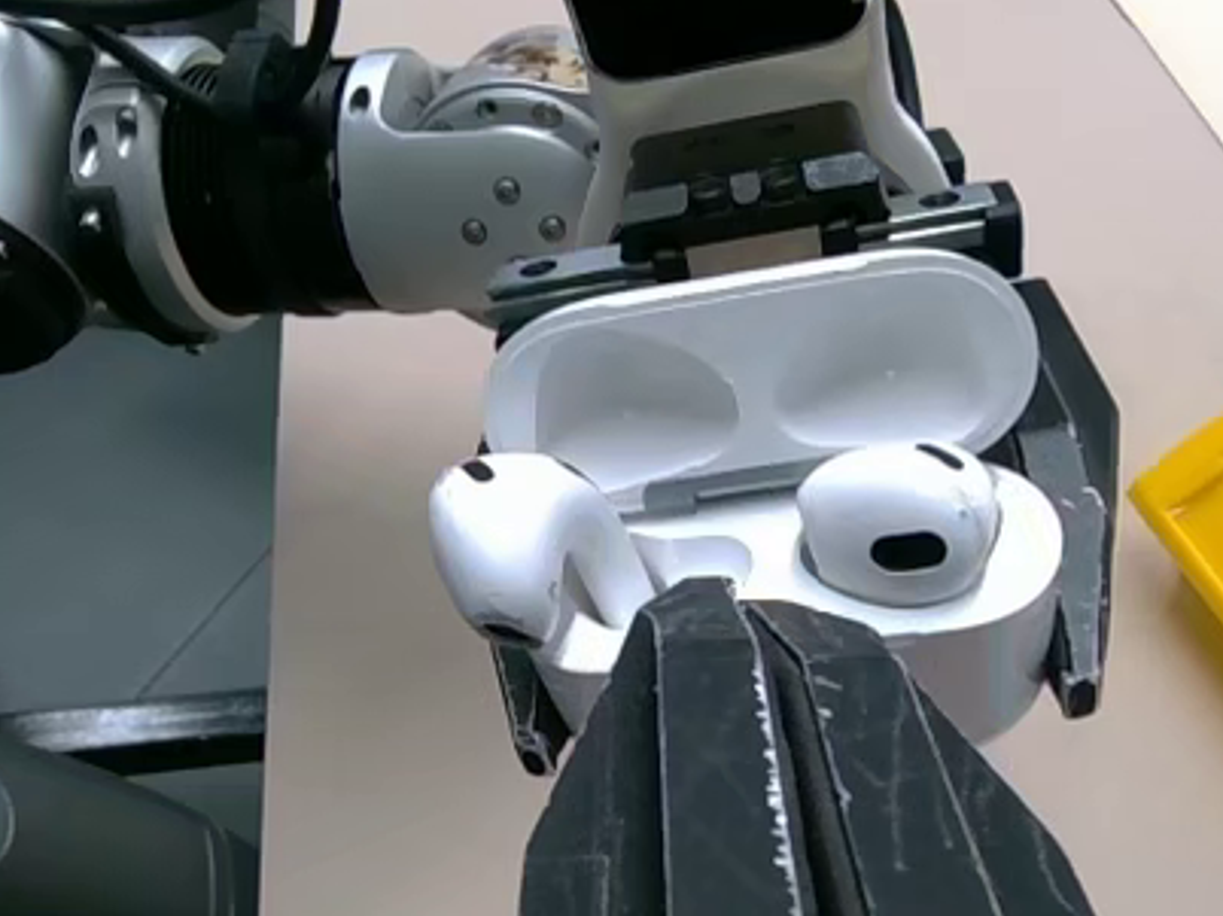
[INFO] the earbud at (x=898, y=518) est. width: 1.9 centimetres.
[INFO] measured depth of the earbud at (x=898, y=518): 11.5 centimetres.
